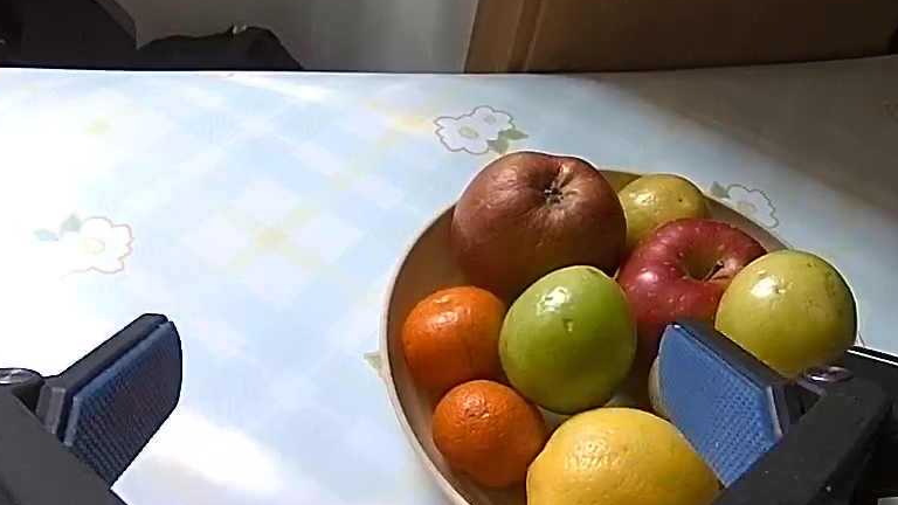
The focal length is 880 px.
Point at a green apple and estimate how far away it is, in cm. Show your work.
Position in the image: (568, 337)
Endpoints: (500, 364), (634, 319)
Apparent size = √((634 − 500)² + (364 − 319)²) = 141 px
Physical size ≈ 4.3 cm
Depth = focal length × physical size ÷ apparent size = 880 × 4.3 ÷ 141 = 26.8 cm
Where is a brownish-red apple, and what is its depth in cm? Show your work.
Position in the image: (537, 223)
Endpoints: (453, 245), (617, 195)
Apparent size = √((617 − 453)² + (245 − 195)²) = 171 px
Physical size ≈ 6.2 cm
Depth = focal length × physical size ÷ apparent size = 880 × 6.2 ÷ 171 = 31.9 cm
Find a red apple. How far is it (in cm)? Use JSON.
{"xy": [691, 265], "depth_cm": 28.8}
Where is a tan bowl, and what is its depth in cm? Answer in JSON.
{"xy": [399, 382], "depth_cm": 27.9}
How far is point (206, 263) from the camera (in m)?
0.342
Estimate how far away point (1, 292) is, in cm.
31.2
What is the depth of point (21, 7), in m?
0.749
